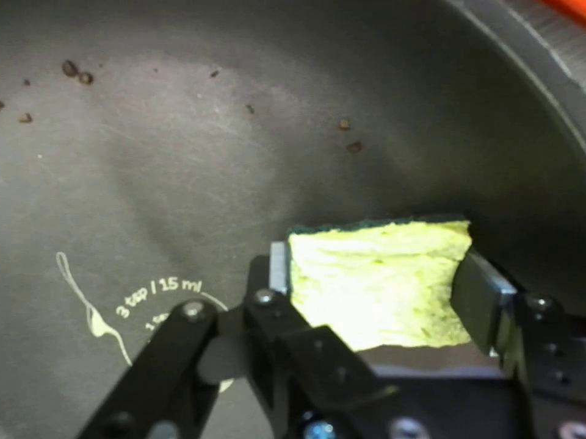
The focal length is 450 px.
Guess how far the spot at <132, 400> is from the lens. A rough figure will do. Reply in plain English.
About 9 centimeters from the camera.
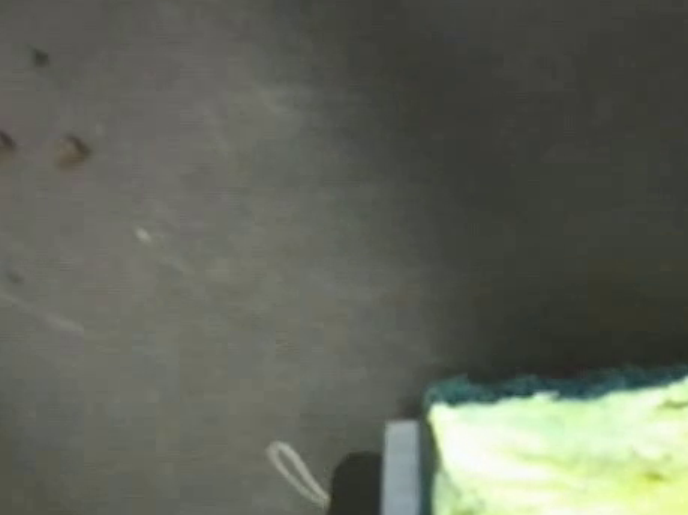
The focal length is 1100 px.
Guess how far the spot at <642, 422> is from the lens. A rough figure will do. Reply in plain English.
About 15 centimeters from the camera.
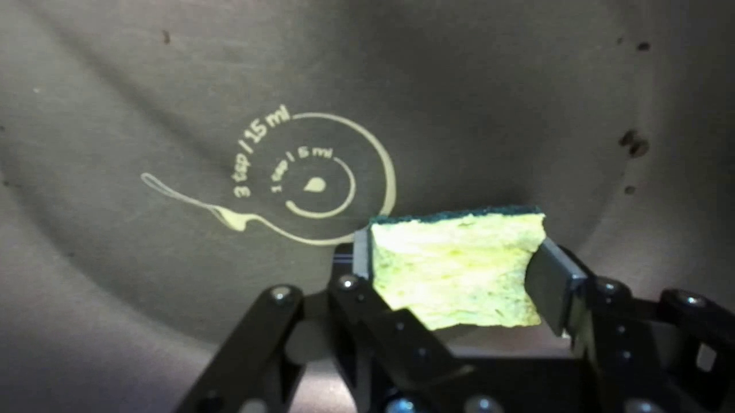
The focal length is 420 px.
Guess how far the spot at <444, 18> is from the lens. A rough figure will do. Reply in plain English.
About 12 centimeters from the camera.
